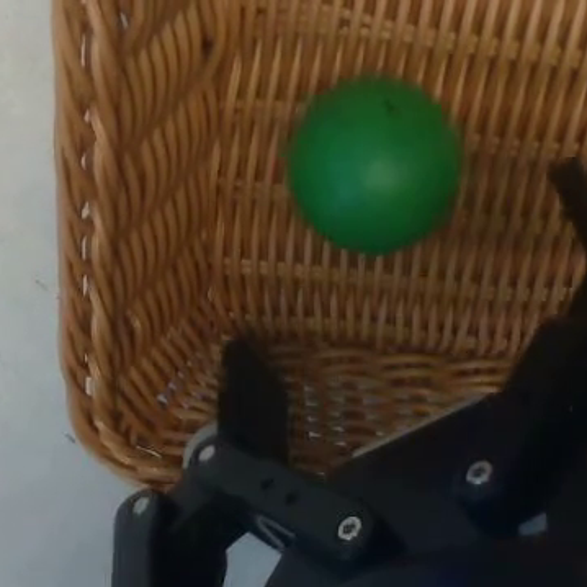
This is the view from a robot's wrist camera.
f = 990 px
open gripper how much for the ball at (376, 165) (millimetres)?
My estimate is 46 mm.

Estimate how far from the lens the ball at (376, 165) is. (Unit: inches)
9.9 in from the camera.

